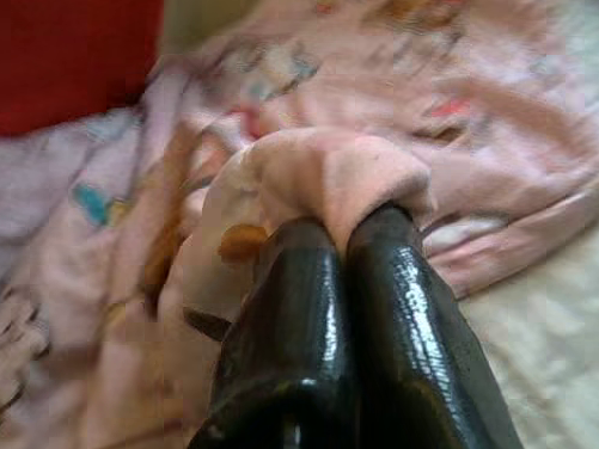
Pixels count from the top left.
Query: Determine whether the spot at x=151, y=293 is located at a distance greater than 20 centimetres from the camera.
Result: yes
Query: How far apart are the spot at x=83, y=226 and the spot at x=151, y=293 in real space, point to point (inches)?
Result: Best guess: 5.0 inches.
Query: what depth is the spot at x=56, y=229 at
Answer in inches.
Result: Roughly 16.9 inches.
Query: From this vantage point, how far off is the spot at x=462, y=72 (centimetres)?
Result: It's about 78.6 centimetres away.
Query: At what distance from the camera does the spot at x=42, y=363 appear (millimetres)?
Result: Close to 367 millimetres.
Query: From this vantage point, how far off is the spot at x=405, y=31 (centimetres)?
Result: Looks like 93.3 centimetres.
